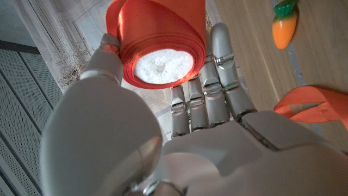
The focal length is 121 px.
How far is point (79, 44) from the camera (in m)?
0.577
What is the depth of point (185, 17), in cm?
8.1
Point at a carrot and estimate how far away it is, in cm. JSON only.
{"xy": [285, 27], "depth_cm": 24.6}
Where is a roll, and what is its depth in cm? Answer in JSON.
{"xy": [160, 45], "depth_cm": 8.3}
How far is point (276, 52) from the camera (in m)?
0.326
